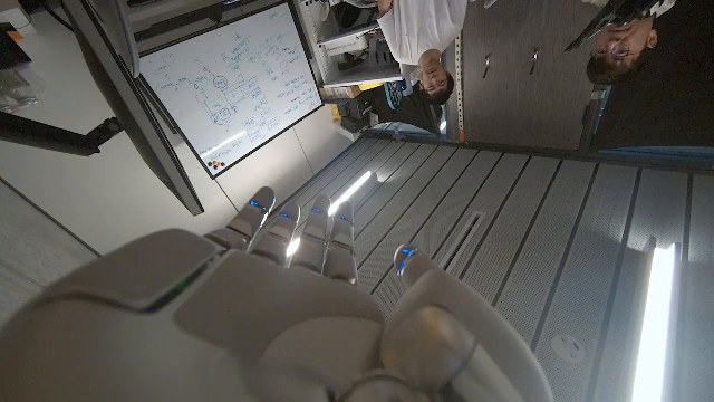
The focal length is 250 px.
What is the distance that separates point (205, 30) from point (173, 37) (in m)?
0.189

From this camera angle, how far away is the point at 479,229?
62.29 inches

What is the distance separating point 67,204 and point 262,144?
1.223m

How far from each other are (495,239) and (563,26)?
1.175m

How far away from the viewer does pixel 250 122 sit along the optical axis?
1.877 meters

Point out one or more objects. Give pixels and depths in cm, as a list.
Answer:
- whiteboard (229,83): 172.2 cm

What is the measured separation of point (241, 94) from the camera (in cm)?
178.7

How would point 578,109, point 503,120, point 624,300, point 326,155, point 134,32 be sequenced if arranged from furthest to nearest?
point 326,155
point 503,120
point 578,109
point 134,32
point 624,300

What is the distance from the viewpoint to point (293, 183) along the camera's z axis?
249.8cm

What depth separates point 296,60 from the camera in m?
1.985

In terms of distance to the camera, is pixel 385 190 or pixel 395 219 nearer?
pixel 395 219

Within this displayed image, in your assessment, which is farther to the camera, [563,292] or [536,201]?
[536,201]

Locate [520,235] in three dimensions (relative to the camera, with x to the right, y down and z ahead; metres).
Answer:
(0.998, 0.154, 1.467)

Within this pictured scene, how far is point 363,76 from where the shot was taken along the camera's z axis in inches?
79.49

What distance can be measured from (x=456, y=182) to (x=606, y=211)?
0.846 meters

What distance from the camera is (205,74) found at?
63.72 inches

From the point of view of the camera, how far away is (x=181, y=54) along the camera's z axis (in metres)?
1.516

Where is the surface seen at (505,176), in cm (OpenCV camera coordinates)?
(113.7, -20.5, 182.8)
